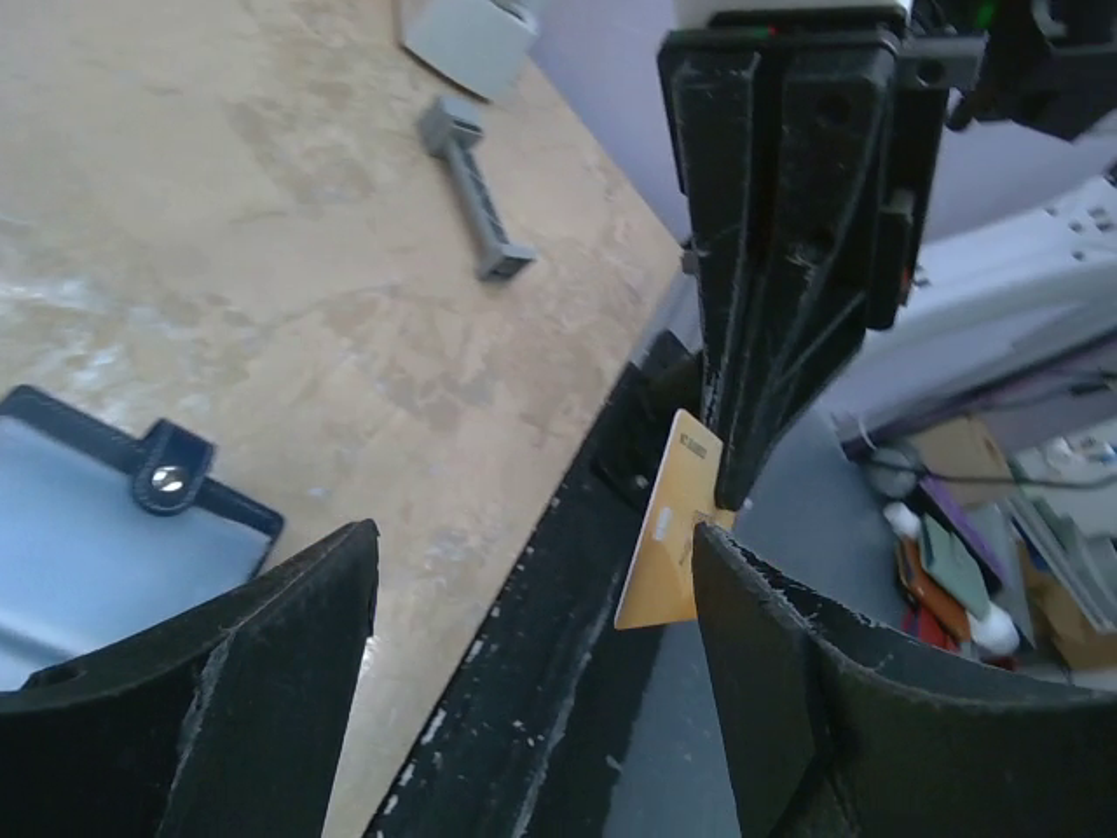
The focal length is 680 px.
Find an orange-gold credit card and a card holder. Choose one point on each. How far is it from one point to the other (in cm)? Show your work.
Orange-gold credit card: at (657, 594), depth ≈ 16.8 cm
Card holder: at (123, 533), depth ≈ 23.5 cm
Difference across the image ≈ 17.8 cm
Depth difference = 23.5 − 16.8 = 6.7 cm
Straight-line distance = √(difference across the image² + depth difference²) = √(17.8² + 6.7²) = 19.0 cm
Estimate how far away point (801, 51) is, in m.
0.163
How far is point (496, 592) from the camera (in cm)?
37.1
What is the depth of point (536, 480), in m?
0.429
